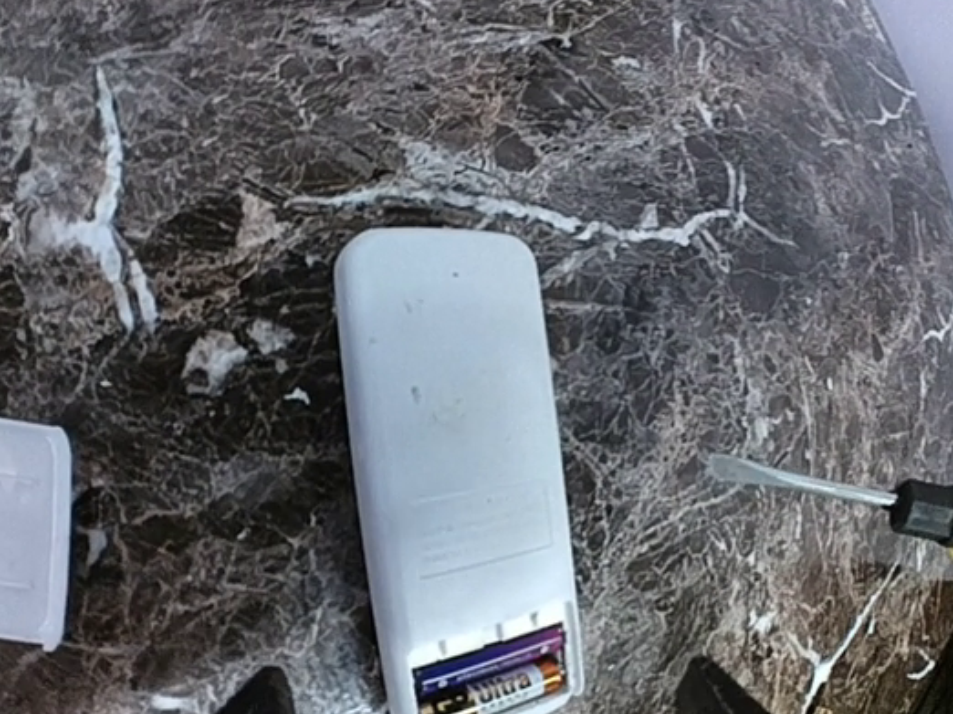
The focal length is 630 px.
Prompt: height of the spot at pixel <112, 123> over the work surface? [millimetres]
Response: 0

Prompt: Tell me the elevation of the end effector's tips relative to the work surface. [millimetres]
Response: 63

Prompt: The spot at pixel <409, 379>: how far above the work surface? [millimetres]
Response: 19

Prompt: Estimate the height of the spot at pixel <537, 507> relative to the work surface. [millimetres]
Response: 18

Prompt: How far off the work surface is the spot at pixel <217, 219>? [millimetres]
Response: 0

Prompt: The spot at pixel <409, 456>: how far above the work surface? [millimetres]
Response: 18

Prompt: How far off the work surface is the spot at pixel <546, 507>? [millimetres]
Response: 18

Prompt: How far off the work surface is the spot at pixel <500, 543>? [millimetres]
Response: 18

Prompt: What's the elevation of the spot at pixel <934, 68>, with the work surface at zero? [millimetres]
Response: 25

